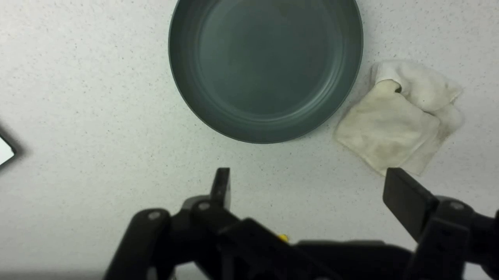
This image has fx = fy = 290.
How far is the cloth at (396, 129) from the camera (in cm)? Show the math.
Actual size ≈ 17.3 cm
Endpoints: (373, 169), (433, 69)
Apparent size = √((433 - 373)² + (169 - 69)²) = 117 px
Depth = focal length × actual size / apparent size = 290 × 17.3 / 117 = 42.9 cm
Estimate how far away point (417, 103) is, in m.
0.41
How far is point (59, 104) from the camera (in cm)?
43.9
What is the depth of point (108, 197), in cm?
51.0
